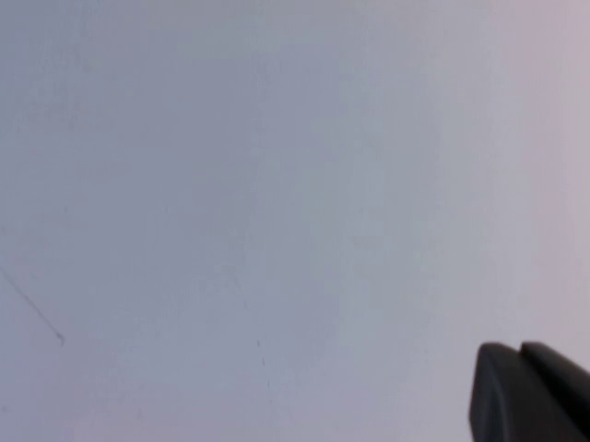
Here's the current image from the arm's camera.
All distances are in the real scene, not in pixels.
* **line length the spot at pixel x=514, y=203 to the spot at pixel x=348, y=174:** 6.6 inches
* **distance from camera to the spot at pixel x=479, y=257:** 22.1 inches
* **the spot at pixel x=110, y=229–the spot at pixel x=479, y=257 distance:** 14.2 inches
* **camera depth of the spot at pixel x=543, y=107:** 21.4 inches
